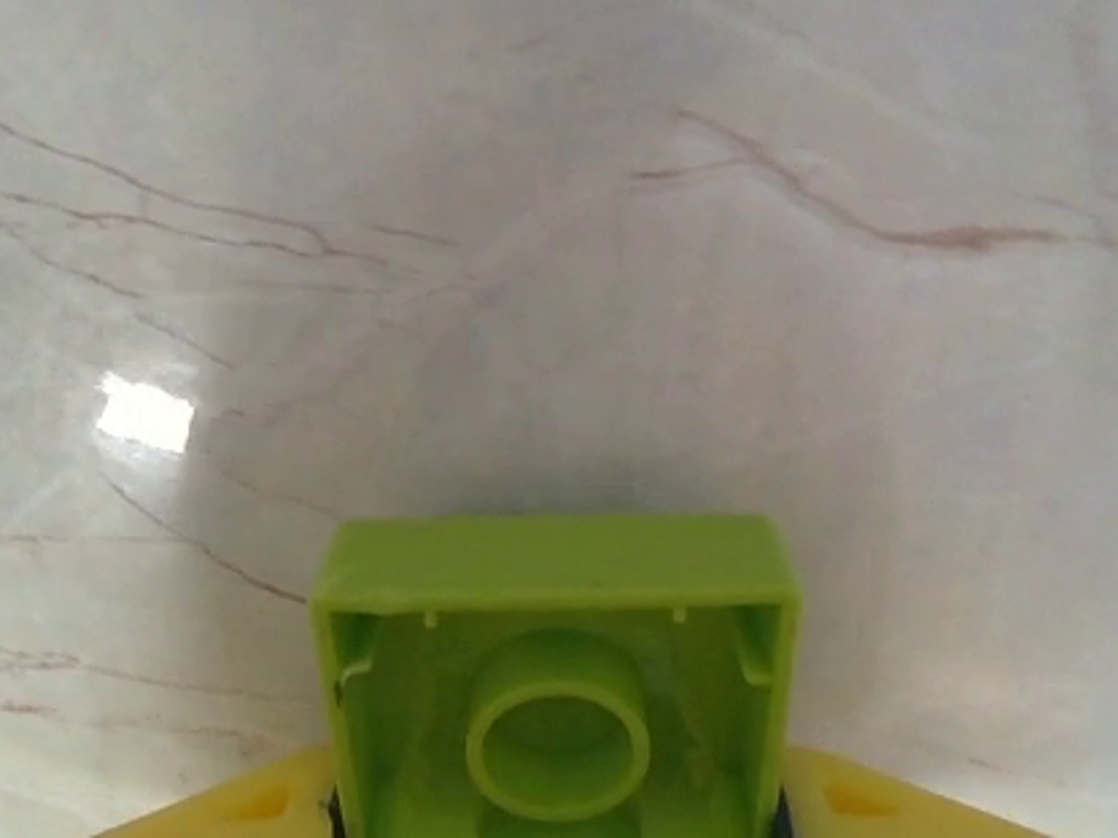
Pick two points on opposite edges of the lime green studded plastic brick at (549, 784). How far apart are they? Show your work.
True span ≈ 3.0 cm
Opposite edges: (340, 784), (777, 784)
Span in the image = 777 − 340 = 437 px
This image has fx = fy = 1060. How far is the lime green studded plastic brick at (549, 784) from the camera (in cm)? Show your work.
Depth = focal length × true span ÷ span in the image = 1060 × 3.0 ÷ 437 = 7.3 cm
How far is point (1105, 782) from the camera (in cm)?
9.8
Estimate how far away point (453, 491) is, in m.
0.08
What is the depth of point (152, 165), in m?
0.07
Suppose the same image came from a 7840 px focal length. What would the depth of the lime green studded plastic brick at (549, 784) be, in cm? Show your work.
Depth = focal length × true span ÷ span in the image = 7840 × 3.0 ÷ 437 = 53.8 cm
